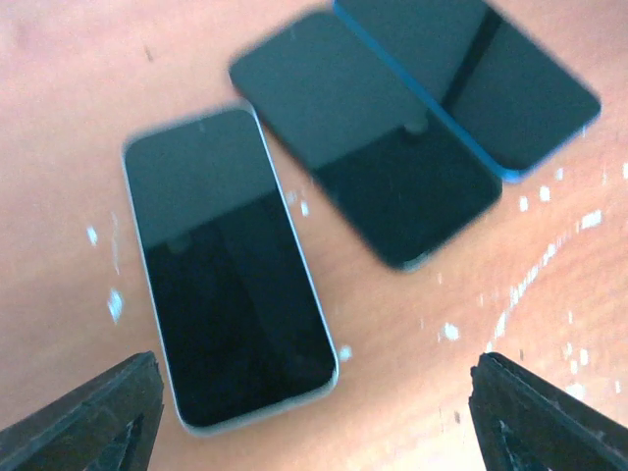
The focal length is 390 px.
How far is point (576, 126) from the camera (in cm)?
19.4
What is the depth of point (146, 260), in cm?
17.8
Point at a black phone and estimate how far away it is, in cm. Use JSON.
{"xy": [404, 181], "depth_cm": 18.6}
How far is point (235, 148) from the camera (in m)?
0.191
